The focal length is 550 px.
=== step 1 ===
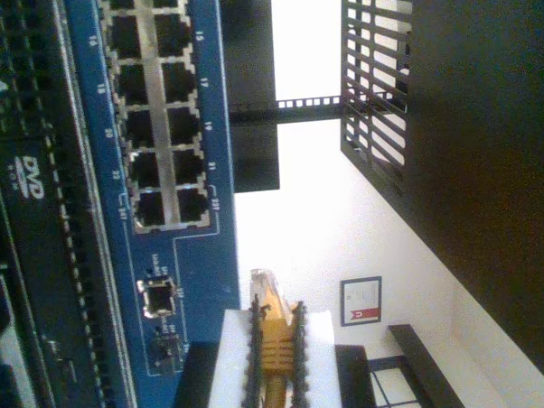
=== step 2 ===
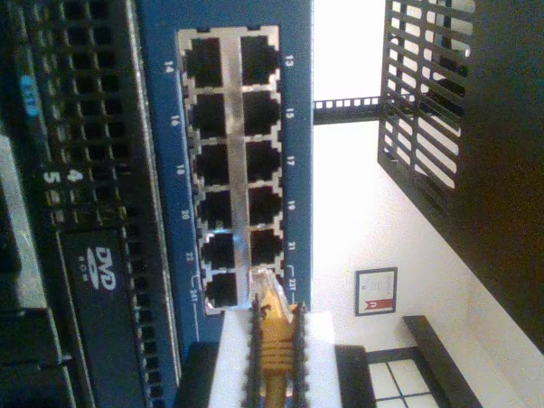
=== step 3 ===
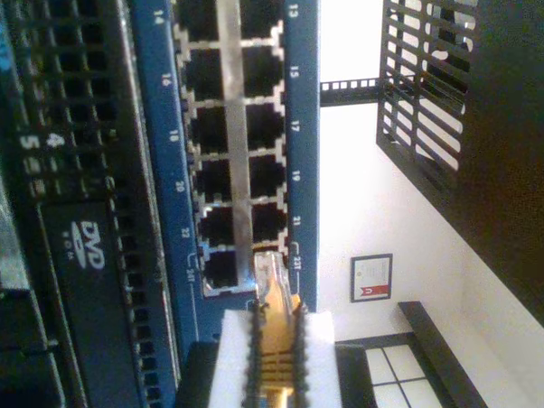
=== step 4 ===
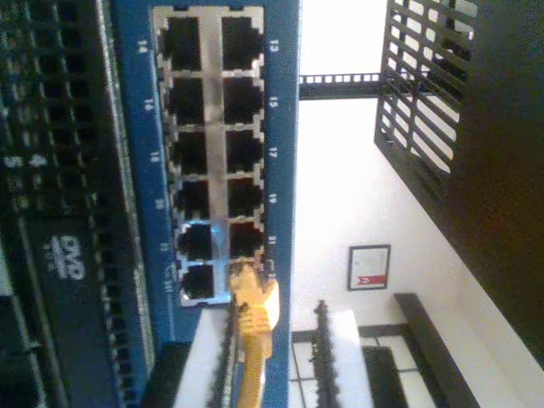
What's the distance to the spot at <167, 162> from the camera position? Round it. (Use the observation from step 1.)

18 centimeters.

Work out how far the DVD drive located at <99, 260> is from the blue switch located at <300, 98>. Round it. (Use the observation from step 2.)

7 centimeters.

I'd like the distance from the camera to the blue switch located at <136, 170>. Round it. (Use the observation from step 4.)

14 centimeters.

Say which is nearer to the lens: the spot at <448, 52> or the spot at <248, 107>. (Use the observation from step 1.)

The spot at <448, 52>.

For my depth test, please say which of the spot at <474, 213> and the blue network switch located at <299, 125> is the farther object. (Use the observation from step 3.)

The spot at <474, 213>.

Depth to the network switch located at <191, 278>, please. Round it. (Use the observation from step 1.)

20 centimeters.

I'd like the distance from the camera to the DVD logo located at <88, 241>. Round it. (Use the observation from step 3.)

14 centimeters.

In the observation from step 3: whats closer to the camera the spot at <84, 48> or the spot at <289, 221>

The spot at <84, 48>.

